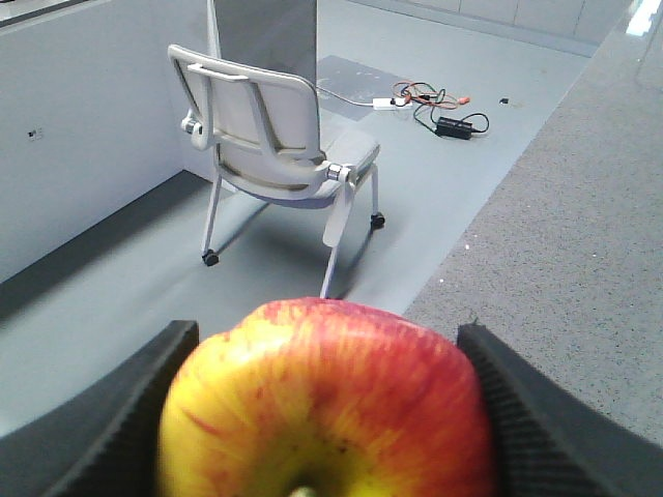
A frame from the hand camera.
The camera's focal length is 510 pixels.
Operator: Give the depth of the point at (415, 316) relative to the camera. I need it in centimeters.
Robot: 68.4 cm
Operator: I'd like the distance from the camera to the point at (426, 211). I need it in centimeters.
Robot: 212.2 cm
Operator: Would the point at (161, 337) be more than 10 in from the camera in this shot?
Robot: No
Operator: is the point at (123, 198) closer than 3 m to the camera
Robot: Yes
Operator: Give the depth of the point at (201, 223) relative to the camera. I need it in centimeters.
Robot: 207.6 cm
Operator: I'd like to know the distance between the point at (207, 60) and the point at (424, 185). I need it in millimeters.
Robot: 1271 mm
